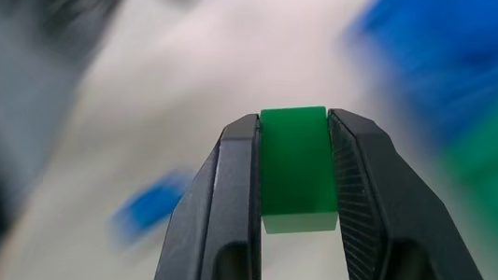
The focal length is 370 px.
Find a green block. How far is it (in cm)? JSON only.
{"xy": [296, 167], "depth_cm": 9.0}
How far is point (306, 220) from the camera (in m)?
0.09
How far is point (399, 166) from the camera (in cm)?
6.8
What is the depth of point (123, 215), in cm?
18.3
